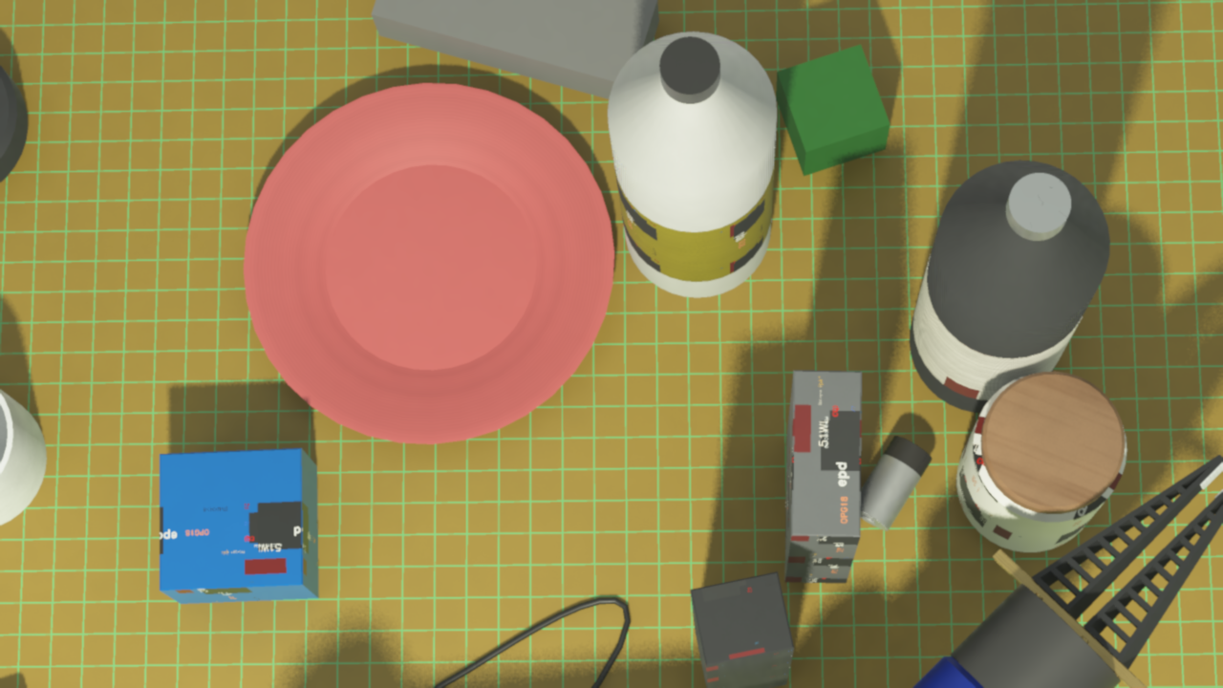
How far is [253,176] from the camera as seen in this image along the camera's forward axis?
1692mm

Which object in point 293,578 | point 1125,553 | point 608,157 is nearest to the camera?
point 1125,553

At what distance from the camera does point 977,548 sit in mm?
1625

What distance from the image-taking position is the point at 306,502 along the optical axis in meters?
1.601

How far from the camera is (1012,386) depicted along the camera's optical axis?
1501mm

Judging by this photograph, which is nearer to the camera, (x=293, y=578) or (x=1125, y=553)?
(x=1125, y=553)

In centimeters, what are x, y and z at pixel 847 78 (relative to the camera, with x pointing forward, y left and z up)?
(163.5, -13.9, 15.6)

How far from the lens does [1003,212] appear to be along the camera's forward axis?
1.369m

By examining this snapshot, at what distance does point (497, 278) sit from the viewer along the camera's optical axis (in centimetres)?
166.8

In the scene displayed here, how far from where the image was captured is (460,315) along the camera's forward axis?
1664 millimetres

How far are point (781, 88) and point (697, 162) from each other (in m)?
0.240

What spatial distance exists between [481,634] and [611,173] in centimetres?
28.8

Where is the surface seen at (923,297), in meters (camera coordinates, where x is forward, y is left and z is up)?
(1.531, -0.171, 0.025)

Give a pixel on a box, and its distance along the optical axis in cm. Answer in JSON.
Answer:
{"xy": [743, 633], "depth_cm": 142.0}

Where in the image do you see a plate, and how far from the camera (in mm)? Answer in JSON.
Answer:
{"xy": [428, 263], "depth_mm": 1672}

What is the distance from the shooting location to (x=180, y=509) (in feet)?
5.202

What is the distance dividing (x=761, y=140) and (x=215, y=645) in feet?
1.517

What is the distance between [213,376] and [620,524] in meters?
0.260

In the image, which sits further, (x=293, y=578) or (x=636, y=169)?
(x=293, y=578)
